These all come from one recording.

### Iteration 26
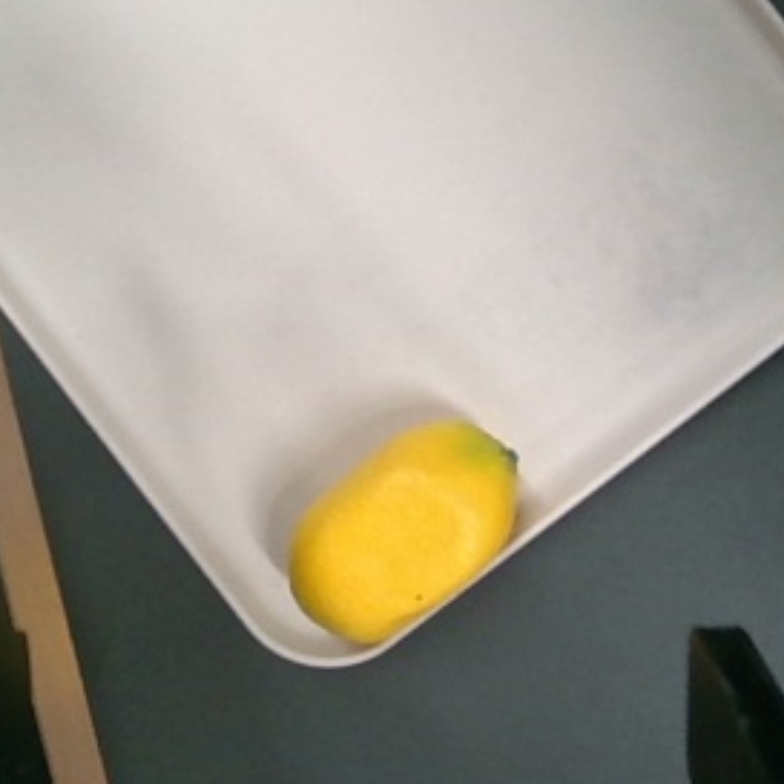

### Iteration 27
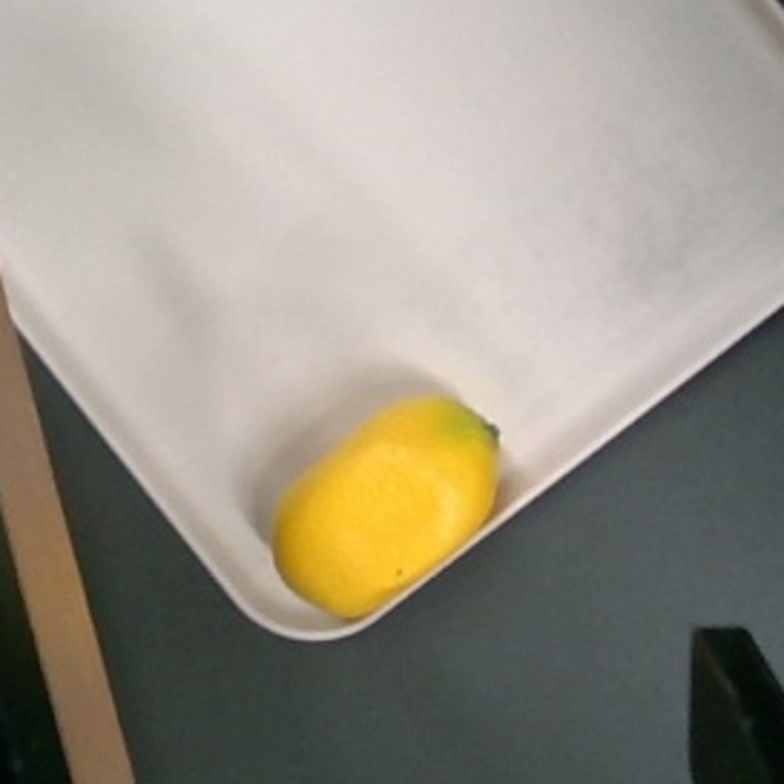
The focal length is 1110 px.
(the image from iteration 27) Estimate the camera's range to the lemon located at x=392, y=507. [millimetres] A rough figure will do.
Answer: That's 343 millimetres.
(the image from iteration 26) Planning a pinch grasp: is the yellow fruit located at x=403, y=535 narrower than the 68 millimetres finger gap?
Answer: Yes
